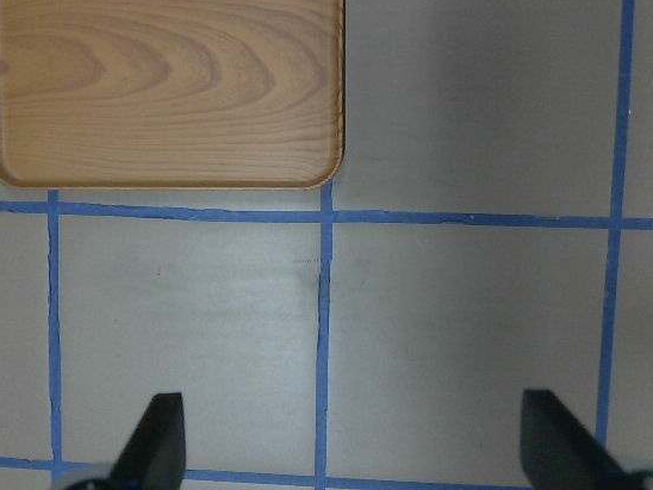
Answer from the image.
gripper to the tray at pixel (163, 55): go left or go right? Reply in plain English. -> Left, judging by the image.
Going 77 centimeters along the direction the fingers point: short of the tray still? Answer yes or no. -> No
